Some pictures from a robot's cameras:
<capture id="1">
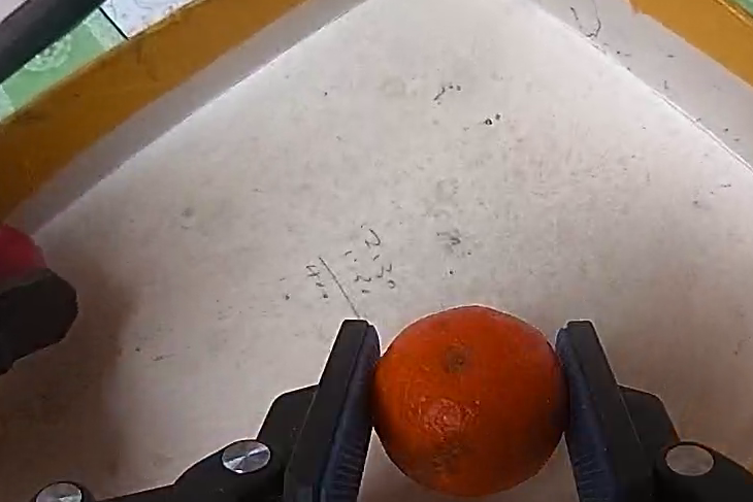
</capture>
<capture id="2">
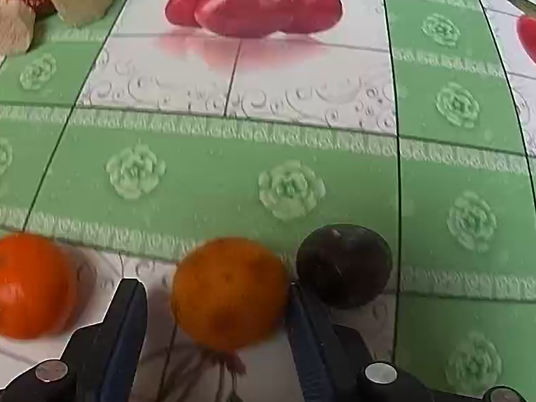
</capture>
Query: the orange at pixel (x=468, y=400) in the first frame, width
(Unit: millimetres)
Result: 32
